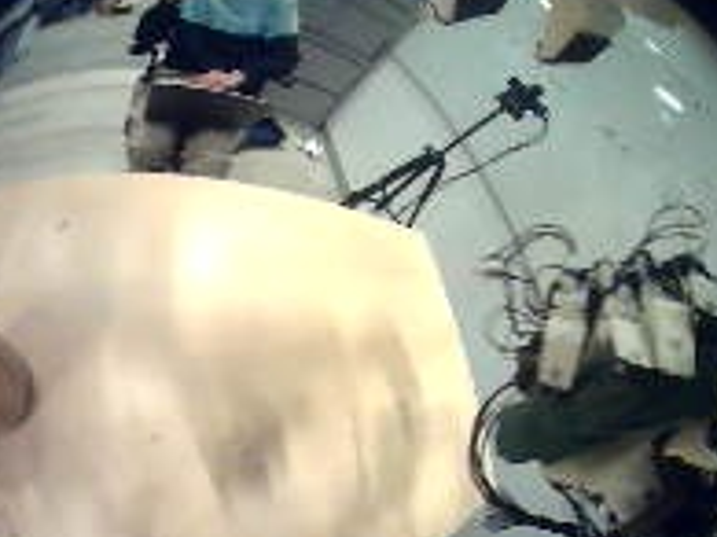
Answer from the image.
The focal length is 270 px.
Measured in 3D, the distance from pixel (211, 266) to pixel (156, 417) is 22.7 centimeters.
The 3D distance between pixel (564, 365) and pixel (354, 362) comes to 38.9 centimeters.
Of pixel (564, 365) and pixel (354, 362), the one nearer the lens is pixel (564, 365).
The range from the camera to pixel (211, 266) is 38.7 centimeters.
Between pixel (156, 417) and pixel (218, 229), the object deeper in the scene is pixel (218, 229).
